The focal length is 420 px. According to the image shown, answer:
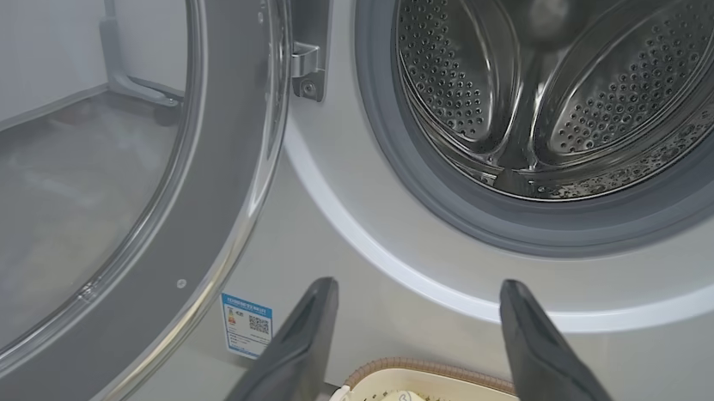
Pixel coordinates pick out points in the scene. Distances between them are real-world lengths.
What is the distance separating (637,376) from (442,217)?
10.12 inches

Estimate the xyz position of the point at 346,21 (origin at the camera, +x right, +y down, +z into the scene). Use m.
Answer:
(-0.007, -0.131, 0.323)

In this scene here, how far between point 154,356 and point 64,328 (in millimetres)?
62

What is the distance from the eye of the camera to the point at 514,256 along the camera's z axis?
38.3 centimetres

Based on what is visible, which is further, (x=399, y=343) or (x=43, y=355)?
(x=399, y=343)

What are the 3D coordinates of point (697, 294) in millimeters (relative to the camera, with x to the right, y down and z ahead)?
(299, 82, 329)

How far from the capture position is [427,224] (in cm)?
39.6

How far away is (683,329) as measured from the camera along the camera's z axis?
0.336 meters

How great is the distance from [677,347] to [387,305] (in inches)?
11.04

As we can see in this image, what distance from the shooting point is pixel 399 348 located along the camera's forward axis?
464 mm

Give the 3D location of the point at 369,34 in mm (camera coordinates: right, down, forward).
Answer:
(10, -121, 321)

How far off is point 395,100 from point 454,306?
209mm

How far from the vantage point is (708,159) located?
11.51 inches

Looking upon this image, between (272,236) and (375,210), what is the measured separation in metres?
0.108

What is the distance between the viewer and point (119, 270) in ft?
0.792

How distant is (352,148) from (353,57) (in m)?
0.078

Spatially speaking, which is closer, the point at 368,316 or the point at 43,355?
the point at 43,355

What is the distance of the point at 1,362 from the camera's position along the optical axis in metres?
0.208

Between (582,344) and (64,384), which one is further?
(582,344)

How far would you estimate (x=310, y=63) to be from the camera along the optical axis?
333 millimetres

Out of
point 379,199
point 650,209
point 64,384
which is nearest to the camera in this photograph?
point 64,384

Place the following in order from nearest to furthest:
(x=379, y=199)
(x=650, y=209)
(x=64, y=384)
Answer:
1. (x=64, y=384)
2. (x=650, y=209)
3. (x=379, y=199)

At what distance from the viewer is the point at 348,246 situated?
413mm
